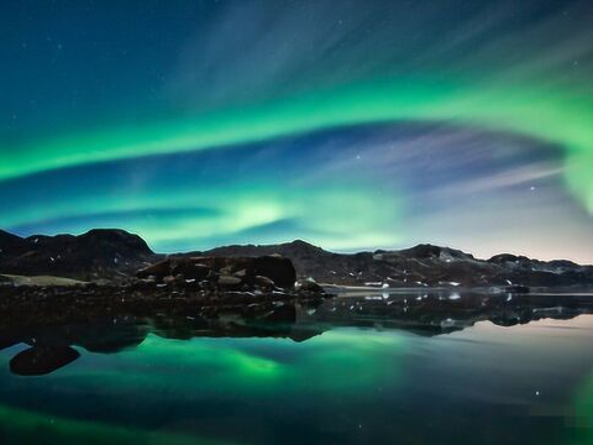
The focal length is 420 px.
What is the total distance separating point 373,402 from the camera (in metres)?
6.84

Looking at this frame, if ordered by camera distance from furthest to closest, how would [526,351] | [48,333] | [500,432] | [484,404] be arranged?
[48,333], [526,351], [484,404], [500,432]

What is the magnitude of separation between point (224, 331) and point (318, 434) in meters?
9.46

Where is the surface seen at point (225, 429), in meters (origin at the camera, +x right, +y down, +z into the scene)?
(-0.98, 2.91, 5.99)

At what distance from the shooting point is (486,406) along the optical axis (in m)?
6.45

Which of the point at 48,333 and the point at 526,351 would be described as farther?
the point at 48,333

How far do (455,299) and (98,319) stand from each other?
3717 cm

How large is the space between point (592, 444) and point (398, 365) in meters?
4.43

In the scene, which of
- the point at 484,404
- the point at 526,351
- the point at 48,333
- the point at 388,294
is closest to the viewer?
the point at 484,404

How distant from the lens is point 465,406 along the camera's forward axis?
6.47 meters

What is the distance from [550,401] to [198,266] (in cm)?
3431

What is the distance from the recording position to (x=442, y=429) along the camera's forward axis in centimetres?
557

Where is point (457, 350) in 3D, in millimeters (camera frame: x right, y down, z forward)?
(4389, 3470, 11016)

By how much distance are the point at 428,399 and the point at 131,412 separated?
476cm

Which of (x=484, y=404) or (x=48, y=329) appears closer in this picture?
(x=484, y=404)

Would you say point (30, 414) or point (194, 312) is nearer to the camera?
point (30, 414)

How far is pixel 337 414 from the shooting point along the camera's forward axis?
6.35 metres

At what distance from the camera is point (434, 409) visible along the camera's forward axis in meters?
6.32

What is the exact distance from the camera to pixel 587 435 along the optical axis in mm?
5533

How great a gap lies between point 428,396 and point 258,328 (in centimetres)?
973

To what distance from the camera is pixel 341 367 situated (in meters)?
9.41

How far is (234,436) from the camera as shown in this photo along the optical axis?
5768 millimetres

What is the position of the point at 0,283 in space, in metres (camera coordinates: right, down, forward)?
(-14.41, 2.99, 21.93)
